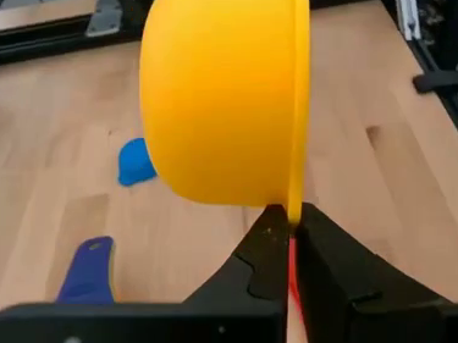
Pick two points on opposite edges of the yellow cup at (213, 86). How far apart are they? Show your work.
True span ≈ 4.1 cm
Edges: (139, 86), (308, 86)
Span in the image = 308 − 139 = 169 px
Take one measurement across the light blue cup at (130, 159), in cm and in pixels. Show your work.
True span ≈ 4.6 cm
Edges: (125, 143), (139, 182)
Span in the image = √((139 − 125)² + (182 − 143)²) = 41 px
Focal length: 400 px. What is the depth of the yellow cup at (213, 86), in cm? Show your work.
Distance from the camera = focal length × true span / span in the image = 400 × 4.1 / 169 = 9.7 cm
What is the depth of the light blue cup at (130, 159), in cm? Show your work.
Distance from the camera = focal length × true span / span in the image = 400 × 4.6 / 41 = 44.9 cm
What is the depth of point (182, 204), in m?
0.398
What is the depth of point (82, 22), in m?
0.619
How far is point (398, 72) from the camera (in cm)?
47.9
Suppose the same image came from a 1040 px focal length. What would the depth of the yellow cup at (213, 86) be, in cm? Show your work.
Distance from the camera = focal length × true span / span in the image = 1040 × 4.1 / 169 = 25.2 cm
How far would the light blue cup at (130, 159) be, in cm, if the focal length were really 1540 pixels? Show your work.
Distance from the camera = focal length × true span / span in the image = 1540 × 4.6 / 41 = 172.8 cm
